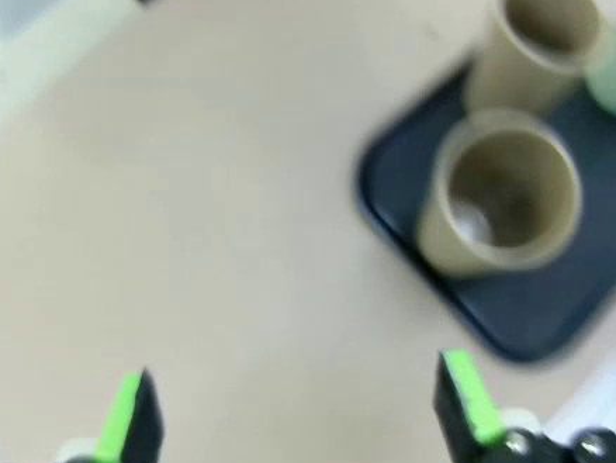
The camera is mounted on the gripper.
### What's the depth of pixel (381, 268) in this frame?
around 43.7 centimeters

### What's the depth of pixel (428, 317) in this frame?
around 42.7 centimeters

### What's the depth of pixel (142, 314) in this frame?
around 44.1 centimeters

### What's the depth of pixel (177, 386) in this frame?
around 42.7 centimeters

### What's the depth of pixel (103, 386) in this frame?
around 43.0 centimeters

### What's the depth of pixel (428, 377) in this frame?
around 41.8 centimeters

